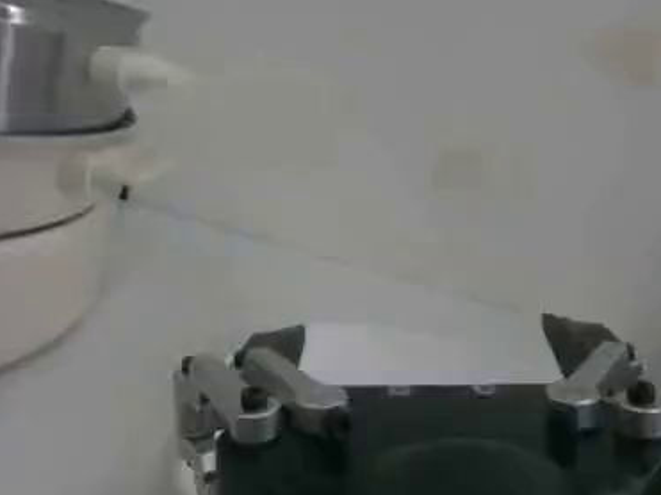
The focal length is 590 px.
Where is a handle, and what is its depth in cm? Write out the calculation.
Position in the image: (132, 70)
Edges: (89, 70), (187, 70)
Size in the image = 187 - 89 = 98 px
True size ≈ 5.8 cm
Distance = focal length · true size / size in the image = 590 · 5.8 / 98 = 34.9 cm
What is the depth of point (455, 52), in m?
0.618
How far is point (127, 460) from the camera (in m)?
0.323
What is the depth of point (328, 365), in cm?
44.8
